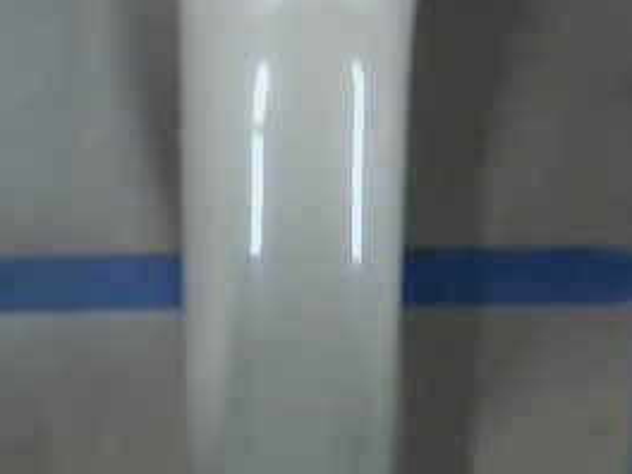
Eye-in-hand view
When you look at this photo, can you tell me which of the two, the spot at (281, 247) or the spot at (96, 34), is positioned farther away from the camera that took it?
Probably the spot at (96, 34).
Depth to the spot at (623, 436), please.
It's about 191 millimetres away.
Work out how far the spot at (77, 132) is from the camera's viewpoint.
Somewhere near 170 millimetres.
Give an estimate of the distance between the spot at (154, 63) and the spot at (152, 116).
Approximately 8 millimetres.
